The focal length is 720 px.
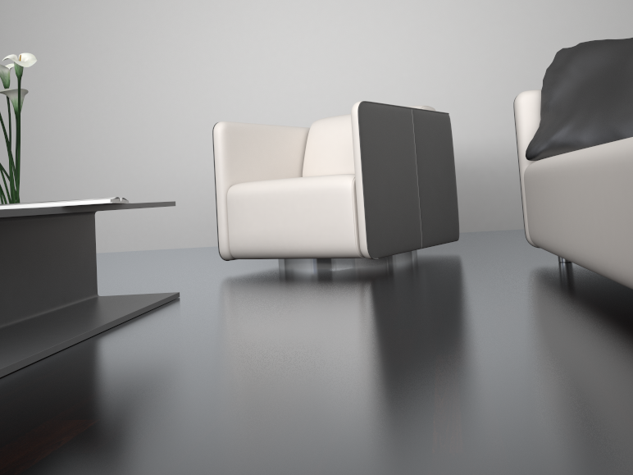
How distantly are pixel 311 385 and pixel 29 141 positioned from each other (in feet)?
15.5

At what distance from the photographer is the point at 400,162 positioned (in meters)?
2.98

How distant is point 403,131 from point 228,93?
2334mm

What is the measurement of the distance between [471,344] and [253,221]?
1740mm

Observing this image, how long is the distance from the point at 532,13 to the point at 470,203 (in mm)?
1341

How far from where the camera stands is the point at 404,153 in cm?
301

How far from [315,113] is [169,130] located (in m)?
1.06

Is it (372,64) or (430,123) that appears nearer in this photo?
(430,123)

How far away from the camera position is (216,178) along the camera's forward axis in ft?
10.3

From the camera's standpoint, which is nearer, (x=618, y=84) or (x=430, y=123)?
(x=618, y=84)

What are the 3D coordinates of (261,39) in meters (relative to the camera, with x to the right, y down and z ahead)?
(-0.39, -1.39, 4.97)

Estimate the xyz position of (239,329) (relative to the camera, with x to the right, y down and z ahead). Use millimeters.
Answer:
(-181, 213, 1763)

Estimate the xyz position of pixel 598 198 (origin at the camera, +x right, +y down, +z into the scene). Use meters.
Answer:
(0.65, -0.09, 1.64)

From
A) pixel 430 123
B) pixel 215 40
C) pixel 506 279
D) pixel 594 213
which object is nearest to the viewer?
pixel 594 213

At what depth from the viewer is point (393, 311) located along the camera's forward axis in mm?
1867

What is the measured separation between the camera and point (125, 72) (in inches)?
203

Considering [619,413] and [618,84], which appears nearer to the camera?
[619,413]

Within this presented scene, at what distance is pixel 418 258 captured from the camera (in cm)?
321

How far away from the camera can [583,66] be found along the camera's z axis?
259 centimetres

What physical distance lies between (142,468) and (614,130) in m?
2.02

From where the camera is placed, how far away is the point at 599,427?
0.91m

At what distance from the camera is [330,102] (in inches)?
194

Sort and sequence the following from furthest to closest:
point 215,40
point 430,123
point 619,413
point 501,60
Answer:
point 215,40 → point 501,60 → point 430,123 → point 619,413
